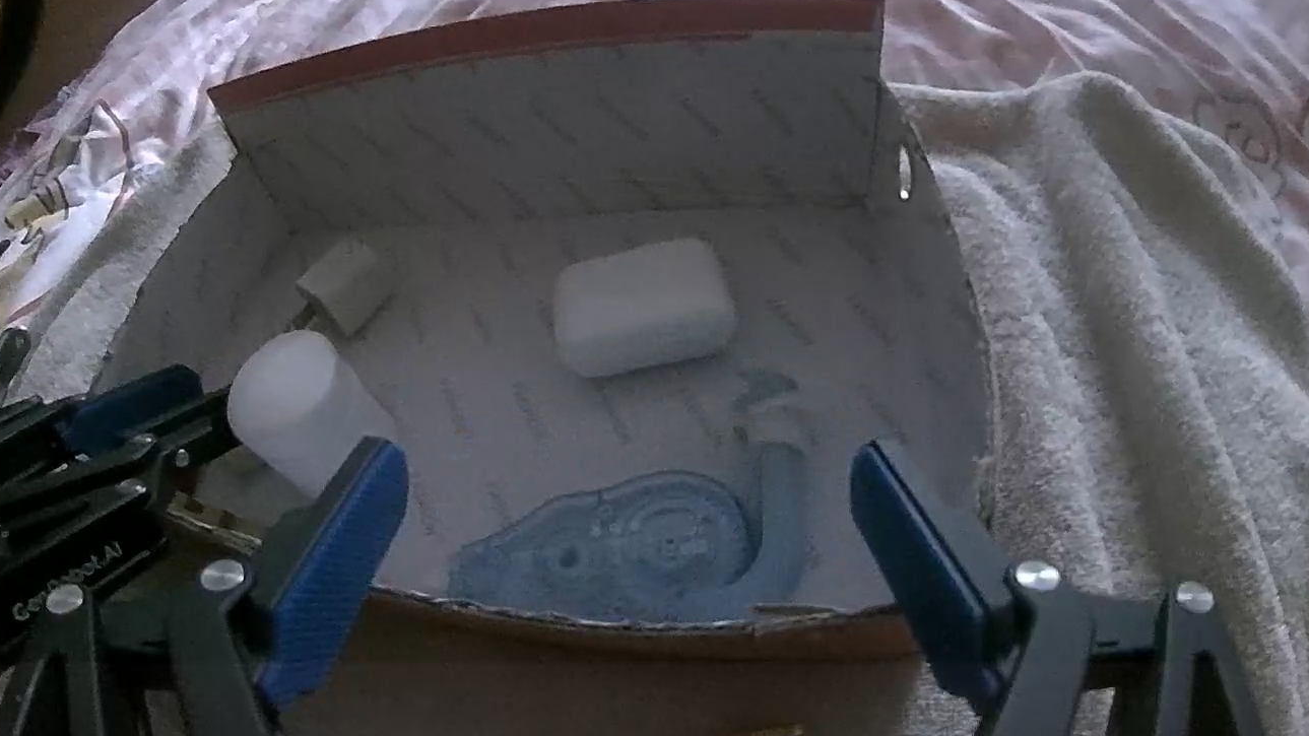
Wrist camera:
- the white rounded case aperture needed: 1.6 inches
- length estimate for the white rounded case: 2.2 inches
- the translucent blue correction-tape dispenser camera range: 5.7 inches
- the pale towel depth (from camera): 6.5 inches
- depth to the white rounded case: 7.4 inches
